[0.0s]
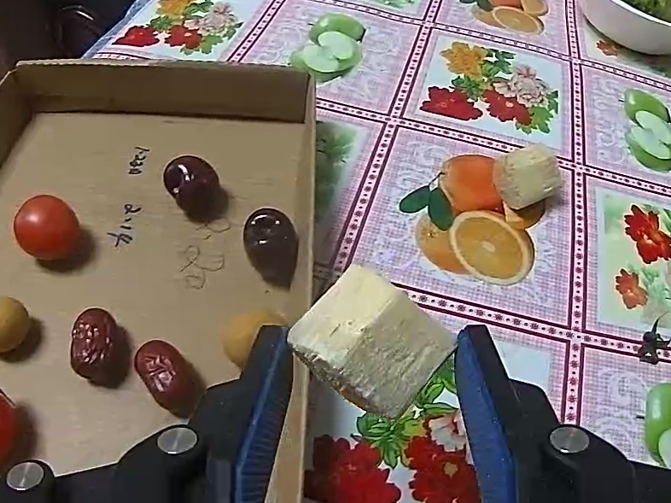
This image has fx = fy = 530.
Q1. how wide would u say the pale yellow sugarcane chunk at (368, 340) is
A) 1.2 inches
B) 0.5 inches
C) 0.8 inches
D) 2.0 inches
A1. A

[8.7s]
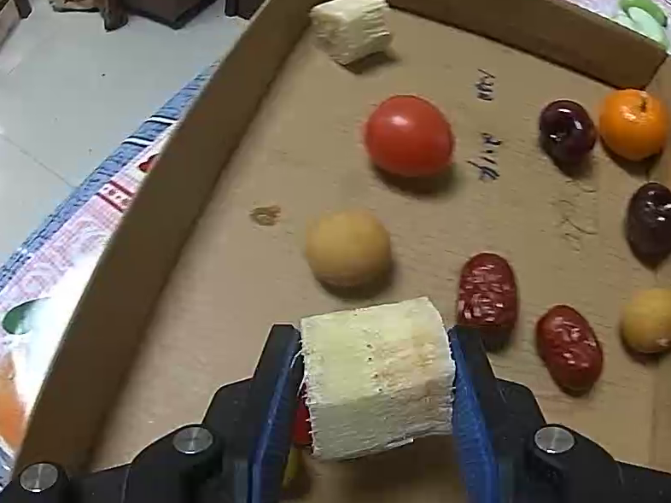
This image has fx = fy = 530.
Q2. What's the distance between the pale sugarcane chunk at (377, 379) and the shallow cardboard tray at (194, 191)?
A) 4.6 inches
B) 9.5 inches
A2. A

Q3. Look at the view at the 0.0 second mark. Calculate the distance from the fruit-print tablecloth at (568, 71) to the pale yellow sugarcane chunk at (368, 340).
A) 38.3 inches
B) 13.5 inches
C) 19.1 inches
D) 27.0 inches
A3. B

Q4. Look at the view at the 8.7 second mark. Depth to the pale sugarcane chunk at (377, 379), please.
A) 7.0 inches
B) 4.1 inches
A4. B

